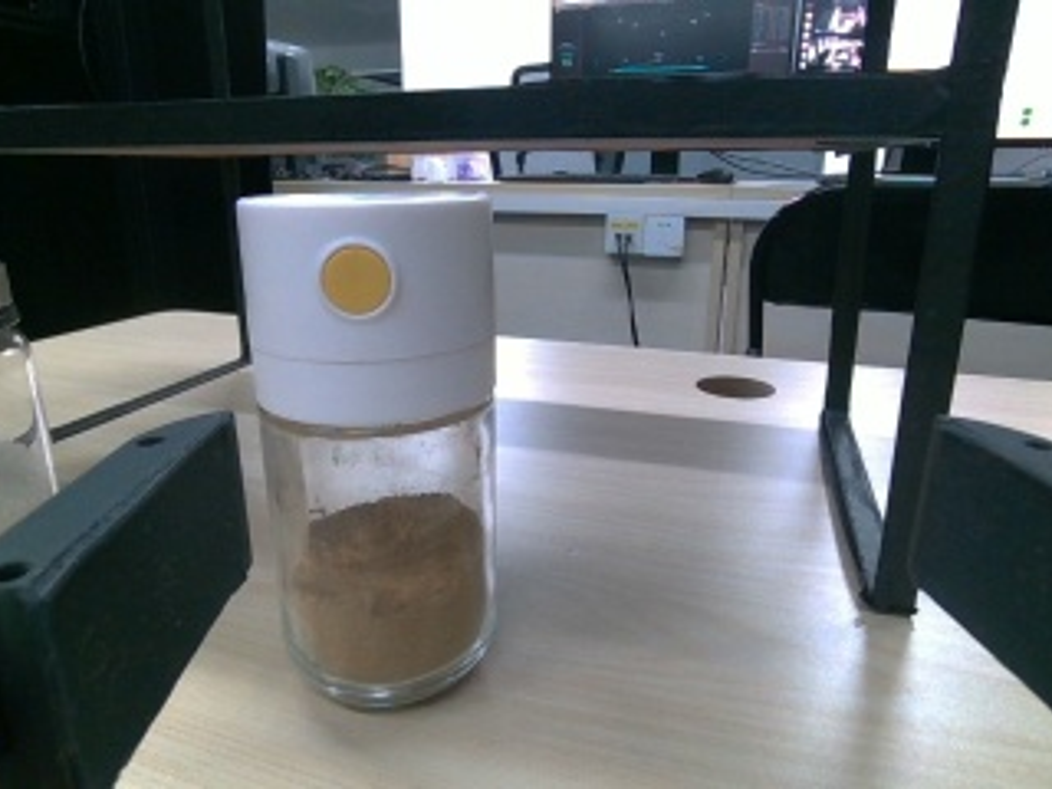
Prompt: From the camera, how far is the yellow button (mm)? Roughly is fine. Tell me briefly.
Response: Roughly 179 millimetres.

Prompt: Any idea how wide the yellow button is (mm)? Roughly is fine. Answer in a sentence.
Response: That'd be about 17 millimetres.

